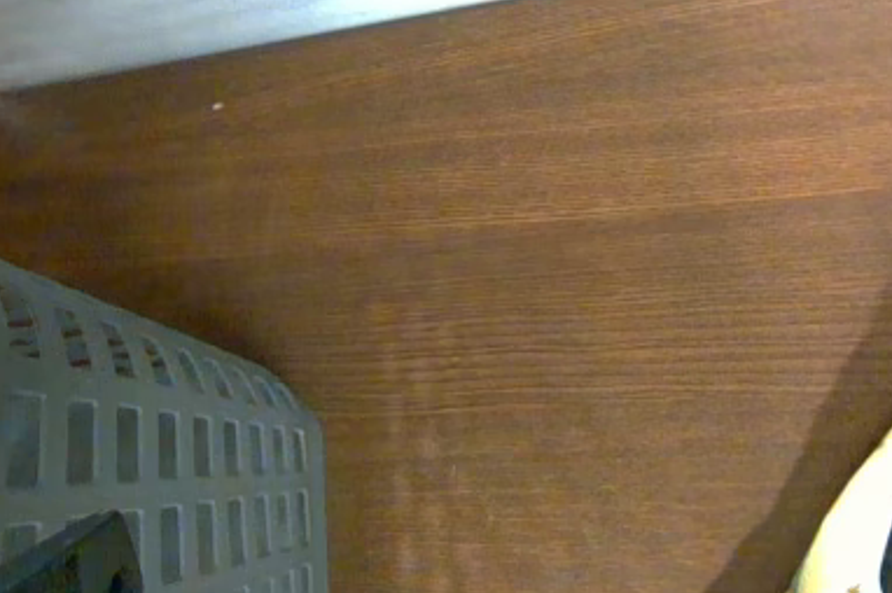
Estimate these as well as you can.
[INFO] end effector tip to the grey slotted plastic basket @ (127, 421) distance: 24cm
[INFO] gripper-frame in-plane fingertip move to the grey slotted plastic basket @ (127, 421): 15cm to the left; 10cm down
